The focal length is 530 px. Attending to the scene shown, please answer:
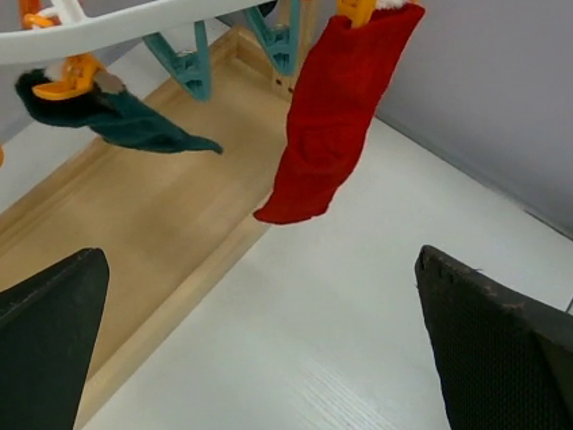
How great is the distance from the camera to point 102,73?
0.270m

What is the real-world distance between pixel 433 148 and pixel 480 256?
0.631 feet

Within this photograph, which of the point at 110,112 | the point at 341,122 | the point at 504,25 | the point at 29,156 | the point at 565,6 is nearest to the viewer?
the point at 110,112

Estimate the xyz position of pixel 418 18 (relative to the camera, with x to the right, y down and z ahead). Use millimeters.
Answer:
(84, -126, 338)

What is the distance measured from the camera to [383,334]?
24.58 inches

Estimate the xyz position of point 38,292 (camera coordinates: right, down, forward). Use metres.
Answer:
(-0.051, 0.016, 0.105)

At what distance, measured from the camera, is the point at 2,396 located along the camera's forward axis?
0.090 metres

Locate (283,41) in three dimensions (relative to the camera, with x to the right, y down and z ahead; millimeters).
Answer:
(-2, -99, 299)

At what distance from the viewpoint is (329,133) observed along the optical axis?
15.36 inches

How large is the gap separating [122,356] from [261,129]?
36.3cm

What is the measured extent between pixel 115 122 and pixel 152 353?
36.5 centimetres

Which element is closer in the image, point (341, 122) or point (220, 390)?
point (341, 122)

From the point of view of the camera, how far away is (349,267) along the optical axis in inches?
26.01

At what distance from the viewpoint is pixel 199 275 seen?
0.584 meters

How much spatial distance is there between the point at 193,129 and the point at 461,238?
38.8 centimetres

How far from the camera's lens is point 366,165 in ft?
2.411

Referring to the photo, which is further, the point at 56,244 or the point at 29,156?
the point at 29,156

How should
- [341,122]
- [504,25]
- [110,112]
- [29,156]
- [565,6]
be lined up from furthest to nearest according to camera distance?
[29,156]
[504,25]
[565,6]
[341,122]
[110,112]

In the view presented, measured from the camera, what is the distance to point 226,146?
0.723m

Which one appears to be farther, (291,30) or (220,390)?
(220,390)

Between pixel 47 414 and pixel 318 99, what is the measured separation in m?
0.295

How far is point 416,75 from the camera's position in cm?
72.9

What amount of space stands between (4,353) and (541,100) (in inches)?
26.49
